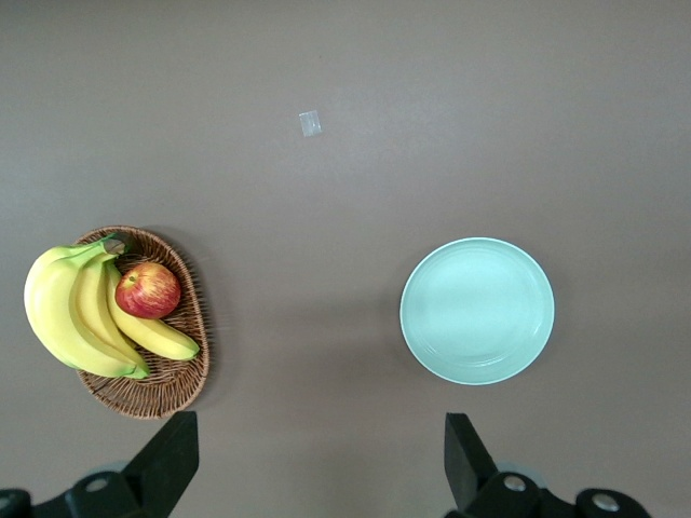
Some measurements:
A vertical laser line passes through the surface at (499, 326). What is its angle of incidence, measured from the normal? 3 deg
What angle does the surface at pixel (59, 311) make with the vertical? 56 deg
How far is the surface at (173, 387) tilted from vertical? 65 deg
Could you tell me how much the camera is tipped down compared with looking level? 80 deg
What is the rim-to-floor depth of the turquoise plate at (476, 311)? 2 centimeters
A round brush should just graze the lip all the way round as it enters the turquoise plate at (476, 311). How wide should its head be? 19 centimeters
